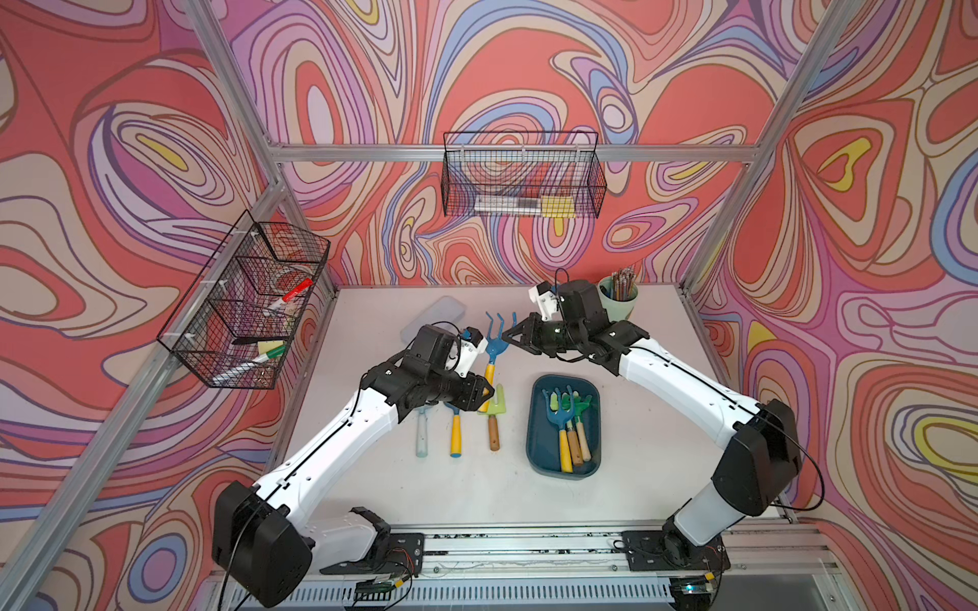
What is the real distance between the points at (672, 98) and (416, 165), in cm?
62.0
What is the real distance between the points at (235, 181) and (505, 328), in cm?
67.5
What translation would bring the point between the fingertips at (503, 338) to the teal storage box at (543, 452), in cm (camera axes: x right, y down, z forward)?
9.5, 26.9, 8.1
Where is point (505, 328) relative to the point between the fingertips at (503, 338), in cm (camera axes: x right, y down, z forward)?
0.4, -2.0, 0.5
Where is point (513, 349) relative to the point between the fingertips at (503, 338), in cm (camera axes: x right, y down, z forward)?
2.0, 2.2, -2.8
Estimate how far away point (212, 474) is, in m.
0.745
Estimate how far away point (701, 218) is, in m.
1.077
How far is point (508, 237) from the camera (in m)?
1.133
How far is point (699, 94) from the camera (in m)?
0.840
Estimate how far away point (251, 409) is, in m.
0.867
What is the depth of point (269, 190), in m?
0.931
